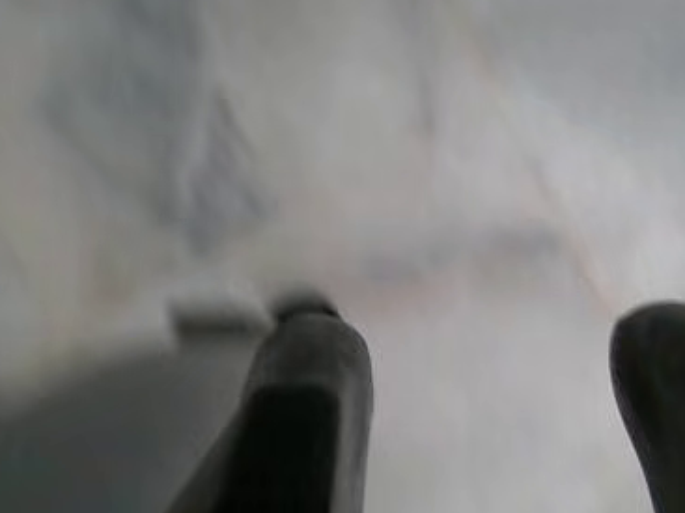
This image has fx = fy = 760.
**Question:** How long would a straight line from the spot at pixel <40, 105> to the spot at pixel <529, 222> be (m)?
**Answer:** 0.414 metres

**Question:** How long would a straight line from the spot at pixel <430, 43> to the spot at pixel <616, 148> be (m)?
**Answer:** 0.179 metres

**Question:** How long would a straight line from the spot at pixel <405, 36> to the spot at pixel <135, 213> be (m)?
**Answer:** 0.266 metres

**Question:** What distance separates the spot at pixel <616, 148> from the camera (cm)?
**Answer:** 62.4 centimetres

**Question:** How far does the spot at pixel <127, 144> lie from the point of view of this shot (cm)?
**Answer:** 63.5 centimetres

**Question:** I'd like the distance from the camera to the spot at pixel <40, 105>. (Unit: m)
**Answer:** 0.640 metres

